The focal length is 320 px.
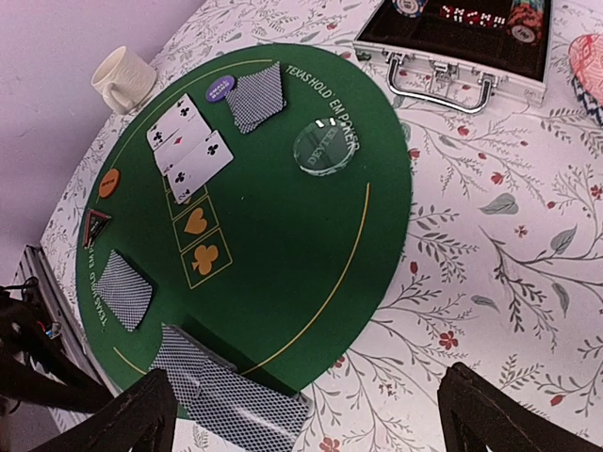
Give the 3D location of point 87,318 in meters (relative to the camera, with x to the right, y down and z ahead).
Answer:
(-0.293, 0.129, 0.355)

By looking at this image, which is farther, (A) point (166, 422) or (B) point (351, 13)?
(B) point (351, 13)

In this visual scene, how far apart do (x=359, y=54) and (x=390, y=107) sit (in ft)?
0.27

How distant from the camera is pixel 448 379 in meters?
0.09

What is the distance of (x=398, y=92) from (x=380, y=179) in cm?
9.6

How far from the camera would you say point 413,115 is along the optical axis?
0.28m

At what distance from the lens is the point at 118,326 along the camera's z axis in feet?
1.08

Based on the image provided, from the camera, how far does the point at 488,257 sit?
216 millimetres

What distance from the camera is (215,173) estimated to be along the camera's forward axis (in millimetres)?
347

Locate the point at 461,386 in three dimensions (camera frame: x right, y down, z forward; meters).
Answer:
(0.048, 0.050, 0.081)

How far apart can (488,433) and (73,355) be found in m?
0.50

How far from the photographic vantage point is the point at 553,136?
222 millimetres

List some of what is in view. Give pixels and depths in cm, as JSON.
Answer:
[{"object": "round green felt mat", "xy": [282, 246], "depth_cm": 28.4}, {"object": "black triangular marker", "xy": [94, 227], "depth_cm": 40.1}, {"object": "flat orange disc", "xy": [109, 183], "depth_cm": 43.0}, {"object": "white mug", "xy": [123, 77], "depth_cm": 44.4}, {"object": "ribbed metal case", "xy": [462, 56], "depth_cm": 24.8}, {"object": "white cloth", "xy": [491, 236], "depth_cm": 22.1}]

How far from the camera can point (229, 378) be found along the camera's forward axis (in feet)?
0.77

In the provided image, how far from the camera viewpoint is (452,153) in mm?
255

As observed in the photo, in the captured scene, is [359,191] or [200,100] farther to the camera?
[200,100]

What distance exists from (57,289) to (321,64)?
53.5 cm

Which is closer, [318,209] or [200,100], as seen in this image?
[318,209]
